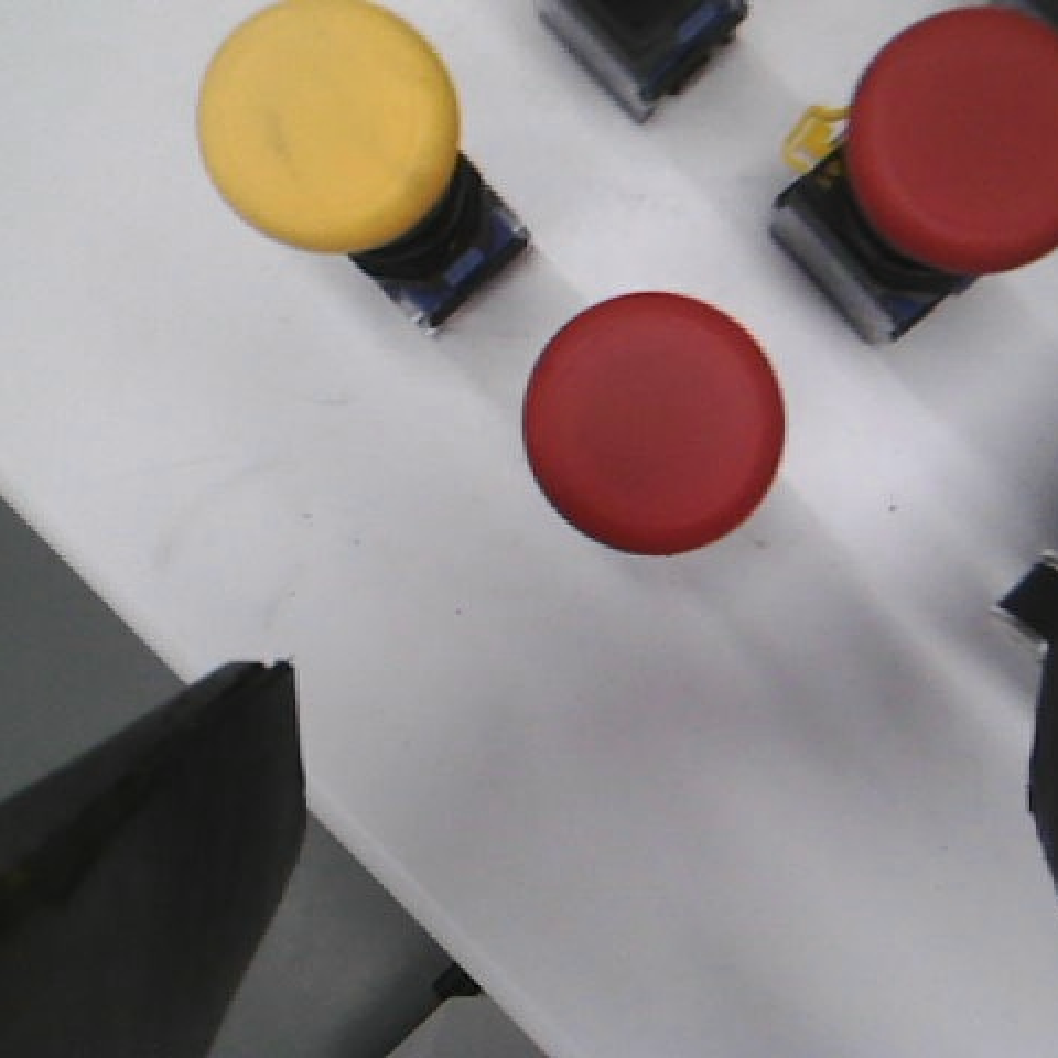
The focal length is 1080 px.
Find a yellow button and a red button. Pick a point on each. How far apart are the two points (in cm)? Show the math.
Yellow button: at (329, 122), depth ≈ 15.9 cm
Red button: at (653, 422), depth ≈ 15.7 cm
Difference across the image ≈ 6.4 cm
Depth difference = 15.9 - 15.7 = 0.2 cm
Total distance = √(difference across the image² + depth difference²) = √(6.4² + 0.2²) = 6.4 cm
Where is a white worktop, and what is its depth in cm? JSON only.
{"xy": [402, 640], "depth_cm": 23.0}
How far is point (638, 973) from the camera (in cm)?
22.9
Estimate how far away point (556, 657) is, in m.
0.23
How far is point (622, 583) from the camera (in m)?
0.23
